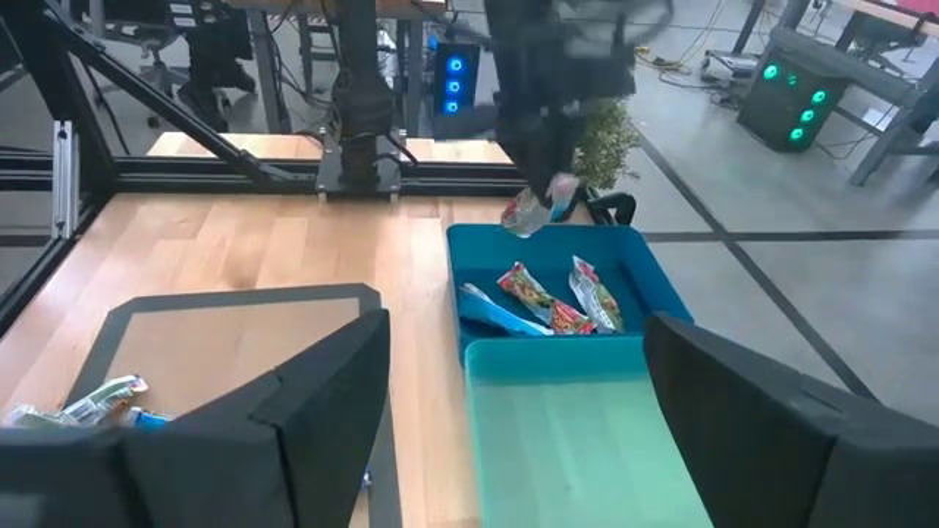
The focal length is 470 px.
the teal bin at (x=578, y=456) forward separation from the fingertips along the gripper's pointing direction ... 0.255 m.
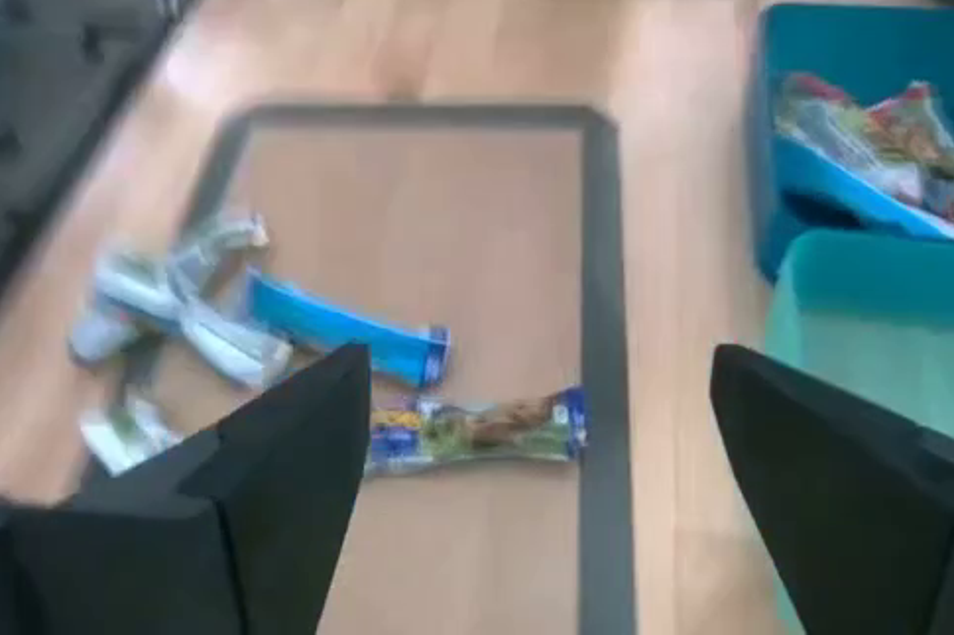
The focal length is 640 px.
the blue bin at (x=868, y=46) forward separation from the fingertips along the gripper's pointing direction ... 0.336 m.
